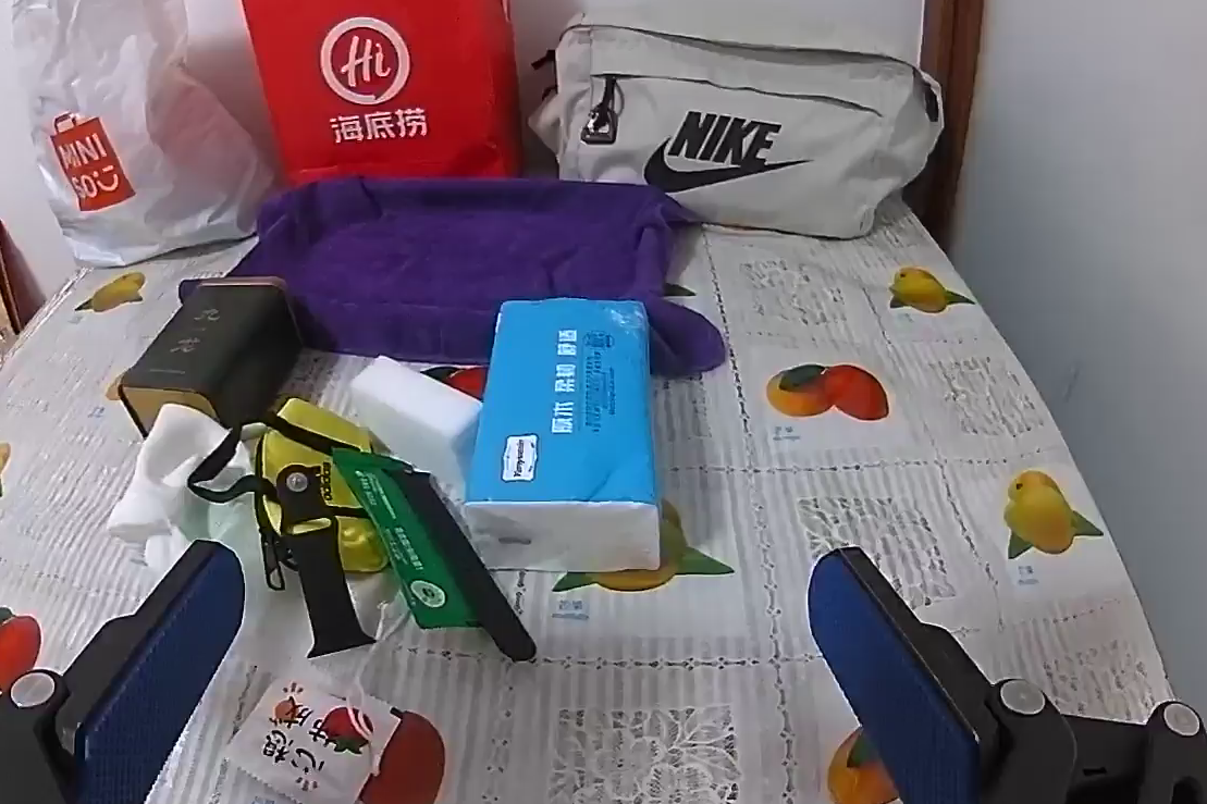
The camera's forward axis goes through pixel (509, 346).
Operator: Please provide the camera-relative position of the blue tissue pack as an (x, y, z) triple in centimetres, using the convention x right, y down, z forward.
Robot: 1.7, 5.1, 30.1
Operator: Report x, y, z in centimetres for the green packet, relative to the camera, with axes x right, y down, z forward.
Robot: -5.1, 9.7, 30.3
